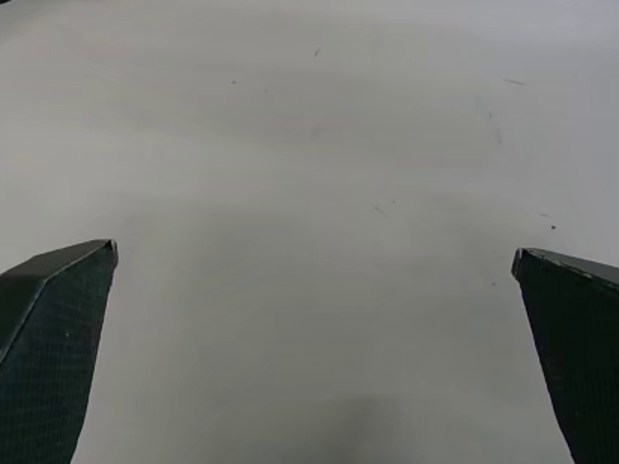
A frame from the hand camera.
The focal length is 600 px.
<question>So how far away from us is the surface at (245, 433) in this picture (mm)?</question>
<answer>106 millimetres.</answer>
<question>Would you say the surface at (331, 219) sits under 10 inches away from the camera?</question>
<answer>Yes.</answer>
